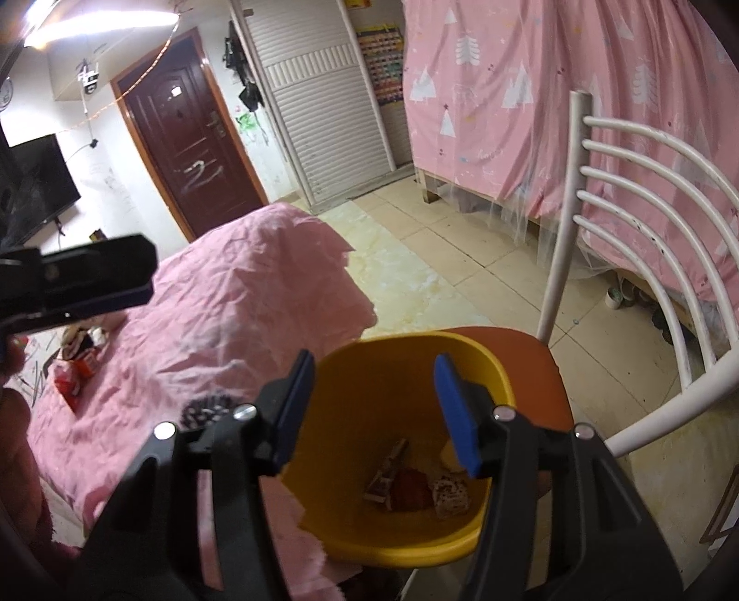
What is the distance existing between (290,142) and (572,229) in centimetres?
193.5

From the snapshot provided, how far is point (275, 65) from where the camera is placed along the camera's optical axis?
54.60 inches

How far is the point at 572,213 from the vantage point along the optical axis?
319 millimetres

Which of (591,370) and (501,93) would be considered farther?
(501,93)

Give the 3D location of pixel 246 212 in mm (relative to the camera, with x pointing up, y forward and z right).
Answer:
(767, 2498, -1239)

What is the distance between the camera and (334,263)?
37.4 centimetres

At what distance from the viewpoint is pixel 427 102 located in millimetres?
1282

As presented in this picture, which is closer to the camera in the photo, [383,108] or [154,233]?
[383,108]

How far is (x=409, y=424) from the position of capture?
393 mm

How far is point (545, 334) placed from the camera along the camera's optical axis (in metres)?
0.47

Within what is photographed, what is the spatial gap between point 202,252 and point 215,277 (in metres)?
0.09

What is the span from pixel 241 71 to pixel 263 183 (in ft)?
3.76

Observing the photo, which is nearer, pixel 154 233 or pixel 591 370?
pixel 591 370

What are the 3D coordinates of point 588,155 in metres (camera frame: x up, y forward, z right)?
(0.179, 0.261, 0.280)

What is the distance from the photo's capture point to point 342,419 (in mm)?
335

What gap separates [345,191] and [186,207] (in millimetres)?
1548

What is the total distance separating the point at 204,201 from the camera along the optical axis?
224.9 cm

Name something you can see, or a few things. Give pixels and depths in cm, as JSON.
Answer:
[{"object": "yellow bin", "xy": [416, 347], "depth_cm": 30.3}, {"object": "scraps", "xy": [416, 488], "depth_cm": 33.9}]
